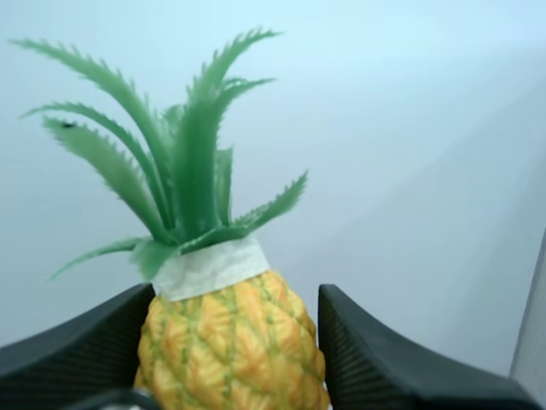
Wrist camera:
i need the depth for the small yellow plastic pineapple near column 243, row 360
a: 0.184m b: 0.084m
b
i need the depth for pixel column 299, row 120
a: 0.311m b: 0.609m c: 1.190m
a
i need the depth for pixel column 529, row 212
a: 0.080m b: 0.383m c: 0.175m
b
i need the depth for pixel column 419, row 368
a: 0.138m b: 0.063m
b
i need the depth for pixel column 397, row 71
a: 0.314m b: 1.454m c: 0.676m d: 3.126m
a
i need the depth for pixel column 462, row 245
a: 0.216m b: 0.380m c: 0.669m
b
